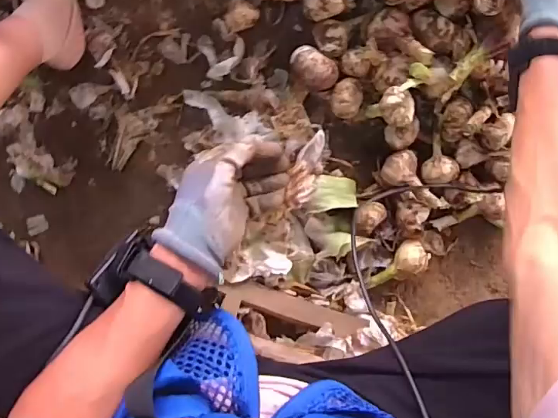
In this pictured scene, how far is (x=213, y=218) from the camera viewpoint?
38.2 centimetres

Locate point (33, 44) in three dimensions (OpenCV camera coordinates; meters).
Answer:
(-0.265, -0.163, 0.439)

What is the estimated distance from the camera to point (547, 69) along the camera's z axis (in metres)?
0.353

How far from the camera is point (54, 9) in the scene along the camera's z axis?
474mm

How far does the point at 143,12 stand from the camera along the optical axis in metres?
0.562

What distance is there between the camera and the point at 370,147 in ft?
2.018

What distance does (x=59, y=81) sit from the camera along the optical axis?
1.964ft

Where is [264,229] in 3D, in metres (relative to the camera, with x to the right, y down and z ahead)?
(-0.018, 0.026, 0.611)

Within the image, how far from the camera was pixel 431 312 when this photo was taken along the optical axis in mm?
675

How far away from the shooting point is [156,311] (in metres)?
0.355

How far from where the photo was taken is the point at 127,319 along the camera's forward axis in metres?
0.347

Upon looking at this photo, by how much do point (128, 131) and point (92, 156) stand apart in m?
0.068

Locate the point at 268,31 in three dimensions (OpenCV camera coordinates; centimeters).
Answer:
(-1.5, -22.6, 58.1)
